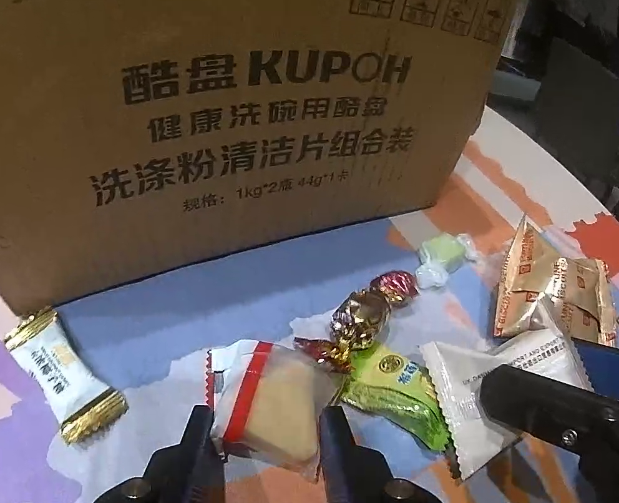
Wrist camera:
Between the spot at (136,34) and the spot at (529,268), which is at greater depth?

spot at (529,268)

Between the spot at (364,488) and the spot at (431,56), which is at greater depth?

spot at (431,56)

Between the spot at (377,220) and the spot at (36,118), which is at greater depth?

spot at (377,220)

Range to the spot at (50,43), in centimetres? Digits only.

7.2

Distance, the spot at (50,43) to the spot at (36,118), in centimetres? Digits only.

2.3

